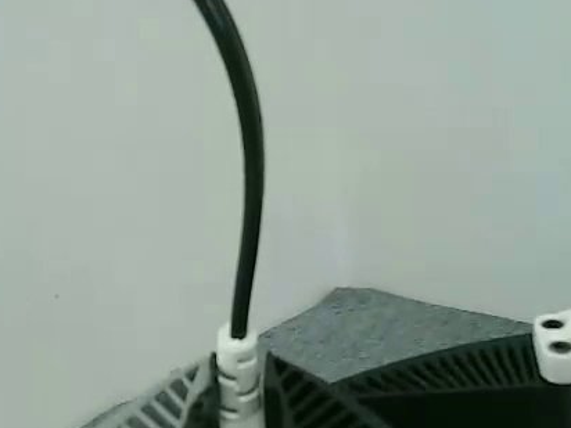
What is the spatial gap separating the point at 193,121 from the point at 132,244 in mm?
148

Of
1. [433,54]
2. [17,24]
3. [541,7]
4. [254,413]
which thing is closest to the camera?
[254,413]

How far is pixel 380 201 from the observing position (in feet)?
2.682

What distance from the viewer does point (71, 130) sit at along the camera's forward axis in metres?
0.566

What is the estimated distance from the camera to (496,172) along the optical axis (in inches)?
27.87

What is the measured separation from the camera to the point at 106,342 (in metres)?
0.605

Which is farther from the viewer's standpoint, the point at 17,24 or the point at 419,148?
the point at 419,148

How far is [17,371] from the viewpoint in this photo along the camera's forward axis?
0.538 metres

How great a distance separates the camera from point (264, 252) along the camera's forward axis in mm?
762

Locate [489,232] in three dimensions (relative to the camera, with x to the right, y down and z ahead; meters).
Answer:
(0.238, 0.021, 0.729)

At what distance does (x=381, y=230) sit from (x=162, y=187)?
0.317m

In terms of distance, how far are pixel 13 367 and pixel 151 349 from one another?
0.147 m

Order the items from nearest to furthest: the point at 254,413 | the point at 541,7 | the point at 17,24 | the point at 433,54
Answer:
the point at 254,413 → the point at 17,24 → the point at 541,7 → the point at 433,54

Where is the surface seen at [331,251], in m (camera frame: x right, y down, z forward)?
(0.065, 0.052, 0.867)

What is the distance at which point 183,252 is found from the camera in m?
0.671

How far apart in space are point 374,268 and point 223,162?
0.275 meters

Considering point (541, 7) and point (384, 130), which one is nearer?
point (541, 7)

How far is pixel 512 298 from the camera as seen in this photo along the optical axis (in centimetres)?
72.7

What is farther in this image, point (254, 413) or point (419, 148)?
point (419, 148)

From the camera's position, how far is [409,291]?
0.825m

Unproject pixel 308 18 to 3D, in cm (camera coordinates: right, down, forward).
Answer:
(2.8, -23.7, 78.2)

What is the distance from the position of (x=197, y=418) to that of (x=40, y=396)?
514mm

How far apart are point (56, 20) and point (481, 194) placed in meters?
0.479
